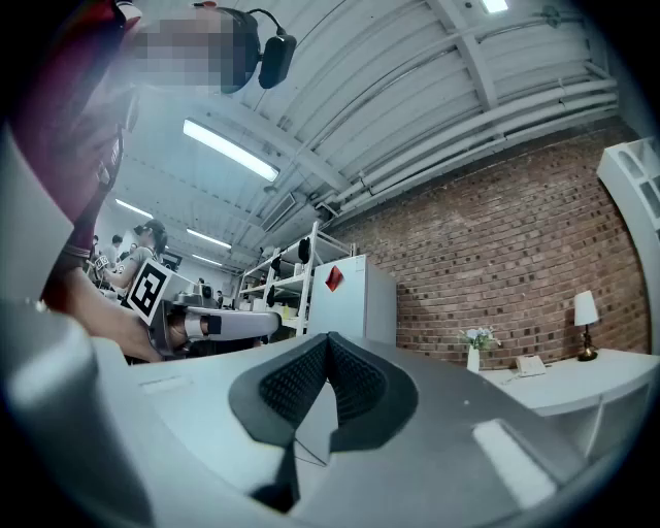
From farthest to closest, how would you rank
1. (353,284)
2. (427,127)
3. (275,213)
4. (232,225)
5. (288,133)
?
1. (232,225)
2. (275,213)
3. (288,133)
4. (427,127)
5. (353,284)

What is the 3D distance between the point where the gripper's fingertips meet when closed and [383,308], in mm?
1080

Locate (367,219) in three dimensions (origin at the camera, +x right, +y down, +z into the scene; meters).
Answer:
(0.491, -0.532, 1.982)

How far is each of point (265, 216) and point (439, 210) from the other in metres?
3.001

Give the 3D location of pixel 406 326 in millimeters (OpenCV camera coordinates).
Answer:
(651, 566, 1193)

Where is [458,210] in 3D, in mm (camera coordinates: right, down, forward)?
(1141, -435, 1130)

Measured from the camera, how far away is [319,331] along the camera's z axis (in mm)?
1072

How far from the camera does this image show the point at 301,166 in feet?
6.227

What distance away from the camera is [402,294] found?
132.4 cm

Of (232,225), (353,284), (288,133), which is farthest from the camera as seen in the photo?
(232,225)

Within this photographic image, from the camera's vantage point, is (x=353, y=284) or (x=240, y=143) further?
(x=240, y=143)

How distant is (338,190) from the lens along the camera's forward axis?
6.489 feet

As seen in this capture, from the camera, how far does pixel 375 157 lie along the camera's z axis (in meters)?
1.662

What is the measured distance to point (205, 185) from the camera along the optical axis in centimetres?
222.8

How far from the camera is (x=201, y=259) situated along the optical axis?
14.633 feet

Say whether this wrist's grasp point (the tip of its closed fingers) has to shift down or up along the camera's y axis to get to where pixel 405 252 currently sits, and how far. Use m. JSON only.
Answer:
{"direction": "up", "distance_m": 0.127}

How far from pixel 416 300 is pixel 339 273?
71.8 centimetres

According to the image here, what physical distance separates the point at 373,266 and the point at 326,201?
133.6cm

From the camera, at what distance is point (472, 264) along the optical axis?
94.7 centimetres

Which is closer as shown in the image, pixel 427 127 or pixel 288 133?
pixel 427 127

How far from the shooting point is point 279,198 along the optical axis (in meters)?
2.511

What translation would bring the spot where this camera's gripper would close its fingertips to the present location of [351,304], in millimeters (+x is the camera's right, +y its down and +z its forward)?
(139, 230, 851)

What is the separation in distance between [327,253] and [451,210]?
1338 mm

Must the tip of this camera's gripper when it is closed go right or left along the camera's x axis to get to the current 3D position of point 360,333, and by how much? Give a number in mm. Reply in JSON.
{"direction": "right", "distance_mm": 181}

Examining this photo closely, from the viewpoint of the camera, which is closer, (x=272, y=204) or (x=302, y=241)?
(x=302, y=241)

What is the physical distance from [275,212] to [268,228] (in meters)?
0.467

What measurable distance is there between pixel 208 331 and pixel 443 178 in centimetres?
197.6
